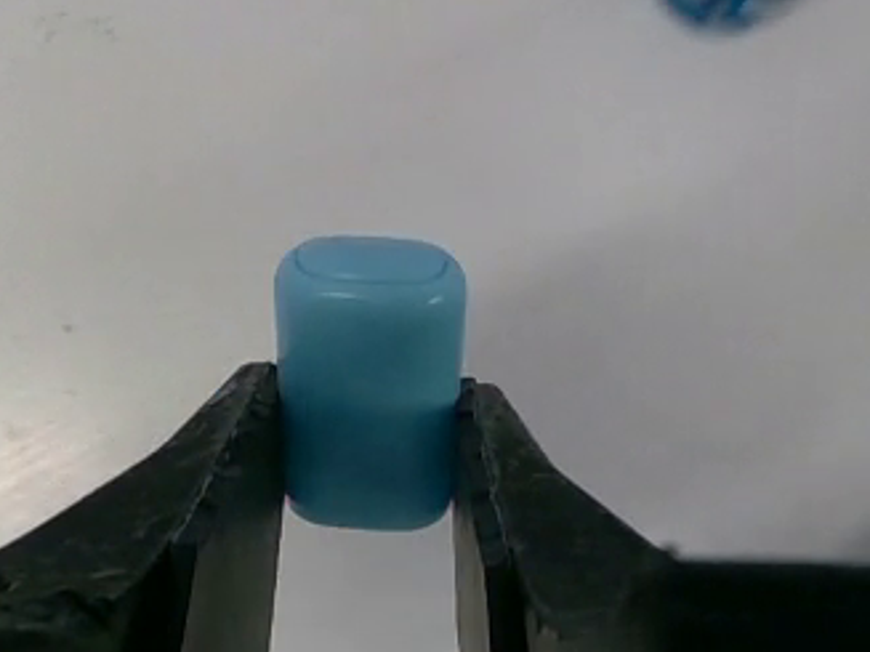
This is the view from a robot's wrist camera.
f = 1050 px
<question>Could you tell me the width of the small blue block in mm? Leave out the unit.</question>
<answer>24</answer>
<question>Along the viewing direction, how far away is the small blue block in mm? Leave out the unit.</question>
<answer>134</answer>
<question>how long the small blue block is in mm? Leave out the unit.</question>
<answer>40</answer>
